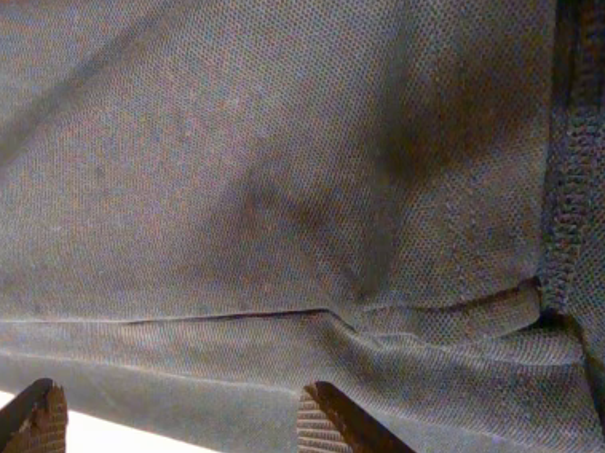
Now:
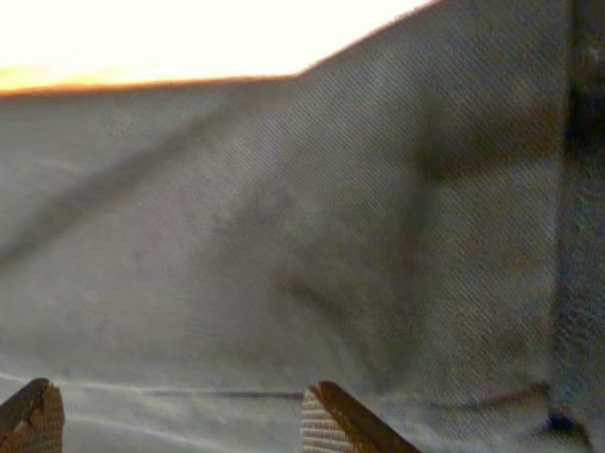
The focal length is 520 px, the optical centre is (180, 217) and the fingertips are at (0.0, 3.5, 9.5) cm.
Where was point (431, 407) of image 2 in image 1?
[416, 312]
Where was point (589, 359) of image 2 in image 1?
[583, 247]
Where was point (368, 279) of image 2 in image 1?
[345, 180]
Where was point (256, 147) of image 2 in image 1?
[217, 37]
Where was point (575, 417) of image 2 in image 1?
[566, 310]
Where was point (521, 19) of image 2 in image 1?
out of view
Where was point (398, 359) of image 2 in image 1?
[379, 264]
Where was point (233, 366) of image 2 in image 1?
[209, 287]
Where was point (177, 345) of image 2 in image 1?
[149, 270]
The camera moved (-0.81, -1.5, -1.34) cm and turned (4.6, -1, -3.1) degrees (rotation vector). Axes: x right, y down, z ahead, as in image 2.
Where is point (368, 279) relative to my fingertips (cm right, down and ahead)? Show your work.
Same point in image 1: (345, 180)
Lens distortion: small
Corrected for the turn = (345, 180) rotated by (-4.6, 1, 3.1) degrees = (355, 231)
Shift in y = 231 - 279 = -48 px
Pixels from centre = 231 - 217 = 14 px
Depth = (focal length × move down - pixels from centre × move ahead) / shift = (520 × (-1.5) - 14 × (-1.34)) / (-48) = (-780 - (-18.76)) / (-48) = -761.24 / (-48) = 15.9 cm
Right of the camera = (x - centre x) × depth / focal length = (368 - 180) × 15.9 / 520 = 5.7 cm
Down from the camera = (y - centre y) × depth / focal length = (279 - 217) × 15.9 / 520 = 1.9 cm
Offset = (right, down, depth) - fingertips = (5.7, 1.9, 15.9) - (0.0, 3.5, 9.5) = (5.7, -1.6, 6.4) cm
If I closed now, would that point be between the fingertips? no
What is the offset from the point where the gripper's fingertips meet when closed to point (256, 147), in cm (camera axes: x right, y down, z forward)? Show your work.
Same point in image 1: (217, 37)
Lens distortion: small
Corrected for the turn = (217, 37) rotated by (-4.6, 1, 3.1) degrees = (234, 85)
Shift in y = 85 - 147 = -62 px
Pixels from centre = 85 - 217 = -132 px
Depth = (focal length × move down - pixels from centre × move ahead) / shift = (520 × (-1.5) - (-132) × (-1.34)) / (-62) = (-780 - 176.88) / (-62) = -956.88 / (-62) = 15.4 cm
Right of the camera = (x - centre x) × depth / focal length = (256 - 180) × 15.4 / 520 = 2.3 cm
Down from the camera = (y - centre y) × depth / focal length = (147 - 217) × 15.4 / 520 = -2.1 cm
Offset = (right, down, depth) - fingertips = (2.3, -2.1, 15.4) - (0.0, 3.5, 9.5) = (2.3, -5.6, 5.9) cm
If I closed now, would that point be between the fingertips? no
